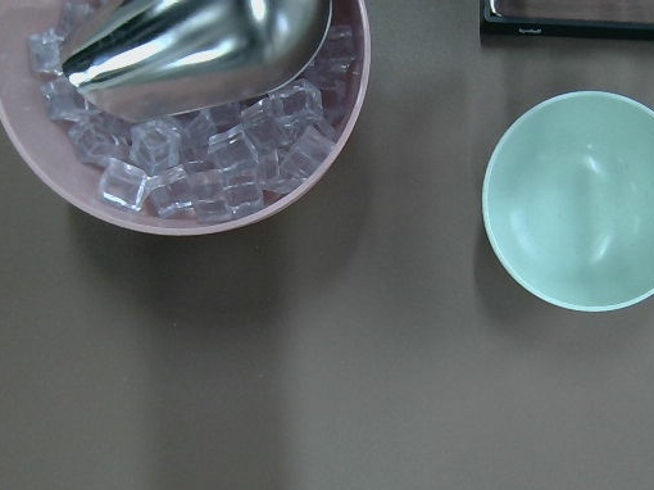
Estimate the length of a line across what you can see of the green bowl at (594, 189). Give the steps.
True size ≈ 13.5 cm
Edge pixels: (543, 297), (640, 103)
Size in the image = √((640 − 543)² + (297 − 103)²) = 217 px
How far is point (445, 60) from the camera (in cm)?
41.7
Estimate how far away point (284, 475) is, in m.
0.402
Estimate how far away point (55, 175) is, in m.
0.322
